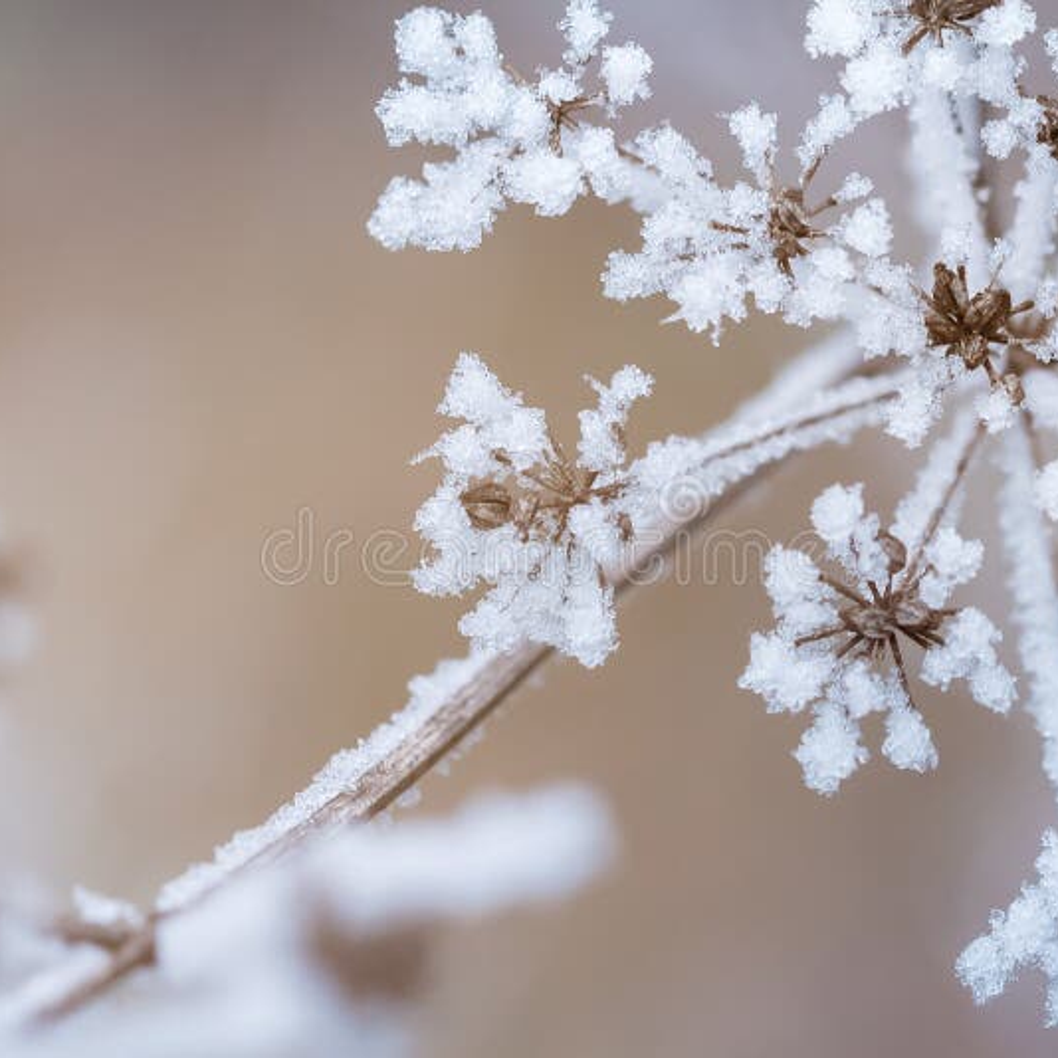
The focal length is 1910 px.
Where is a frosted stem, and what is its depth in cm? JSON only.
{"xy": [1045, 633], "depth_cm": 7.9}
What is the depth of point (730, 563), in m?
0.094
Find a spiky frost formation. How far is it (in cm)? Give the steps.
Location: (531, 516)
Endpoints: (476, 357), (543, 642)
Span in pixels = √((543 − 476)² + (642 − 357)²) = 293 px
Actual span ≈ 1.1 cm
Depth = focal length × actual span ÷ span in pixels = 1910 × 1.1 ÷ 293 = 7.2 cm
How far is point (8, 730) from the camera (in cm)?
10.5
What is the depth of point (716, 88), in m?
0.099
